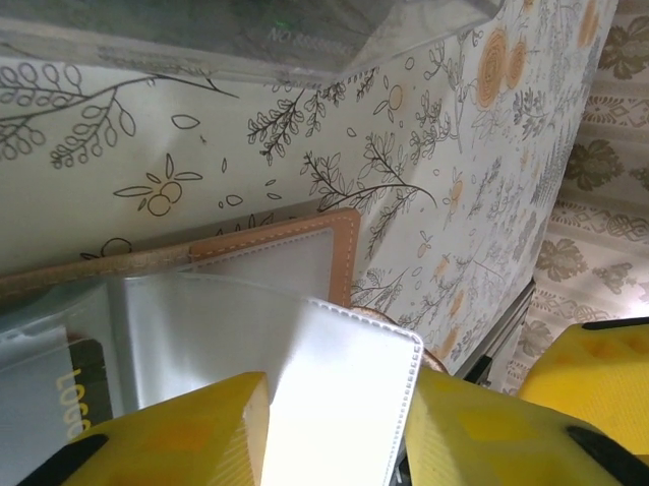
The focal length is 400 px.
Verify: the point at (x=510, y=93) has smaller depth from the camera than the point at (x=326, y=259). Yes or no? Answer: No.
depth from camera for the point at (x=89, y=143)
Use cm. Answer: 7cm.
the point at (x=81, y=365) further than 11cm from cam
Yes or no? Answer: No.
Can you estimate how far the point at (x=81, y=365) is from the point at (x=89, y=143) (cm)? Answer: 4cm.
